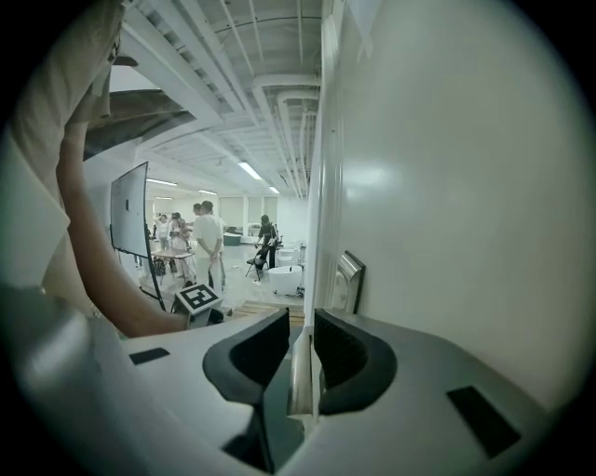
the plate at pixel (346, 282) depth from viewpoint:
15.8 cm
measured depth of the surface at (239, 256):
434.1 cm
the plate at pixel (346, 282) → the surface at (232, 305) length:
250.0 cm
